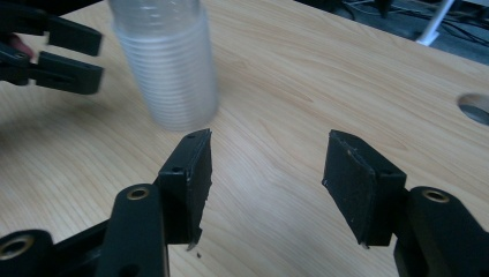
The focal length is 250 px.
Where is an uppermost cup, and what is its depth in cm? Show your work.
Pixel: (147, 19)
Endpoints: (114, 18), (197, 18)
Span in the image = 197 − 114 = 83 px
Actual span ≈ 5.5 cm
Distance = focal length × actual span ÷ span in the image = 250 × 5.5 ÷ 83 = 16.6 cm
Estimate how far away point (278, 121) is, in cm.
24.9
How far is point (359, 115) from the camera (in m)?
0.253
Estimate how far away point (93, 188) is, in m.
0.205
